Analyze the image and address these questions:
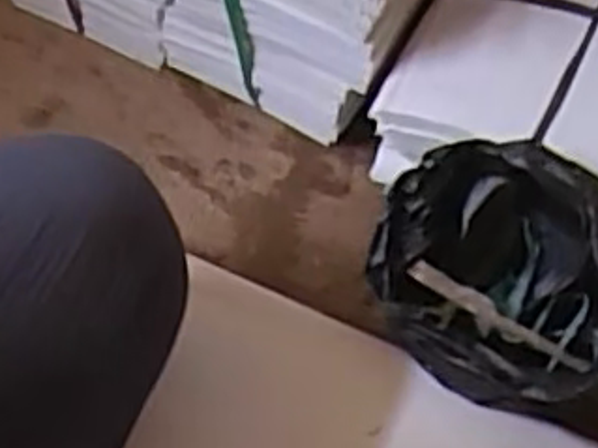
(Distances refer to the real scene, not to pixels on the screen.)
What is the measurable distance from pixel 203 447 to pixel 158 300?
154mm

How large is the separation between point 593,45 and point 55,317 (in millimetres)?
419

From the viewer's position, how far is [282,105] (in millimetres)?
797

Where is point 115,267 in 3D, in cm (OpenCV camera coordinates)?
(-8.7, 2.1, 51.4)

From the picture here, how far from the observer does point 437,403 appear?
0.649m

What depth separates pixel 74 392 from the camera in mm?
494

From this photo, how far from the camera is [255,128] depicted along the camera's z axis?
32.15 inches

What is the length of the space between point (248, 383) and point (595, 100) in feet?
0.949

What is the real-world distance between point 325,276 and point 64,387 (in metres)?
0.280

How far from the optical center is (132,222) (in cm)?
53.0

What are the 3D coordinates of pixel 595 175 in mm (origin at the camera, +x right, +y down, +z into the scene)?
(178, -29, 644)

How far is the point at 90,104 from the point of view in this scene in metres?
0.821

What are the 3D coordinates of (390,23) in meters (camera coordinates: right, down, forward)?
(0.061, -0.131, 0.726)

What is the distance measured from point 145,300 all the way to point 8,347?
0.066 meters

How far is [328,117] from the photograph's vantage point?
0.783 meters

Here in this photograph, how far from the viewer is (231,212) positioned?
30.63 inches

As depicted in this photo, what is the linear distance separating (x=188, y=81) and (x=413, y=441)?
341 millimetres

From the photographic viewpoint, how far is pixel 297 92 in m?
0.776
